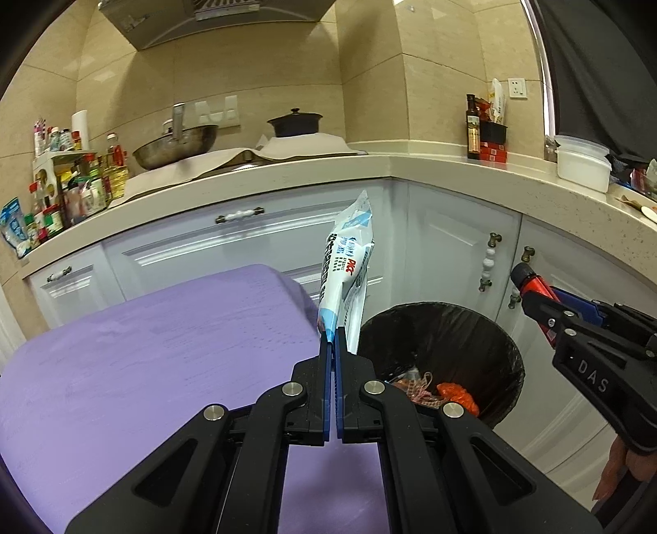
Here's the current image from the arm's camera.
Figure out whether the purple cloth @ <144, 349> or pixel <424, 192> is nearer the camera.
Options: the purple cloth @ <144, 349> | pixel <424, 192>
the purple cloth @ <144, 349>

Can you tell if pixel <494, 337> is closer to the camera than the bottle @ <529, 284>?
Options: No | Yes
No

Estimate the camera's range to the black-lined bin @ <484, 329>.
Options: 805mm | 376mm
376mm

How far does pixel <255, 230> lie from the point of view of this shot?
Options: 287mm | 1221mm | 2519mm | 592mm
592mm

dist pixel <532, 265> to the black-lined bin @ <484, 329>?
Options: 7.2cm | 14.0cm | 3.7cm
14.0cm

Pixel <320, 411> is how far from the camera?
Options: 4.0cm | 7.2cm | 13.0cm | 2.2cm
7.2cm

